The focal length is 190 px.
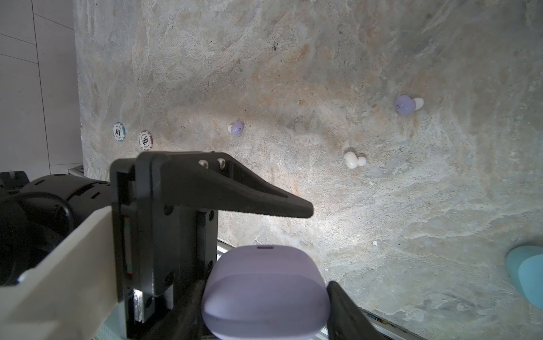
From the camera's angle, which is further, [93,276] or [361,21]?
[361,21]

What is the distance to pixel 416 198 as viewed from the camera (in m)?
0.240

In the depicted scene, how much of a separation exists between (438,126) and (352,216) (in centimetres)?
14.0

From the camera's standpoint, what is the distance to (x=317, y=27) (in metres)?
0.251

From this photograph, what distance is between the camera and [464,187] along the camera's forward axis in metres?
0.220

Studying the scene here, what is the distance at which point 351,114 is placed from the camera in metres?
0.253

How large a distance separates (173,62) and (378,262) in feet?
1.526

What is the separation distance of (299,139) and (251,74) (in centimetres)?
12.4

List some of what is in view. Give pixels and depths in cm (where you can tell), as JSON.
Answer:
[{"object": "closed light blue case", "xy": [526, 276]}, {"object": "white earbud", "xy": [353, 160], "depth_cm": 24.7}, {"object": "closed lilac charging case", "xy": [264, 276], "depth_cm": 8.2}]

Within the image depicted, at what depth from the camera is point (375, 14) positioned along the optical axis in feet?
0.739

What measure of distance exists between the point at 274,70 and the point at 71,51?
1.933 feet

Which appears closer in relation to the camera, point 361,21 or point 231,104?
point 361,21

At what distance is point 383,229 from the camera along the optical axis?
261 mm

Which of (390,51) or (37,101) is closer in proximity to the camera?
(390,51)

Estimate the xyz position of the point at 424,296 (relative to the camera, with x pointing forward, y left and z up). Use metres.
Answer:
(0.255, -0.219, -0.141)

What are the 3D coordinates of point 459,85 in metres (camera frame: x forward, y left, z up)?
(0.207, -0.215, 0.100)

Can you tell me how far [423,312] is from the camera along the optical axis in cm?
25.8

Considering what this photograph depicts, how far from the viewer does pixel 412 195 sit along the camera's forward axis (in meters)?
0.241
